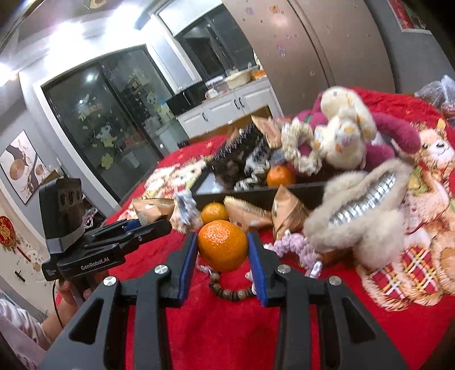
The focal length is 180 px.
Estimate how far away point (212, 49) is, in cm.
166.6
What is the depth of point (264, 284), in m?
0.067
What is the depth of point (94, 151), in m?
1.355
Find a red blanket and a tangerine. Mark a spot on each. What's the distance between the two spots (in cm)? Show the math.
Red blanket: pixel (212, 332), depth ≈ 13.0 cm
Tangerine: pixel (223, 244), depth ≈ 10.5 cm
Offset across the image ≈ 10.6 cm
Depth offset = 13.0 - 10.5 = 2.5 cm
Distance = sqrt(offset across the image^2 + depth offset^2) = sqrt(10.6^2 + 2.5^2) = 10.9 cm
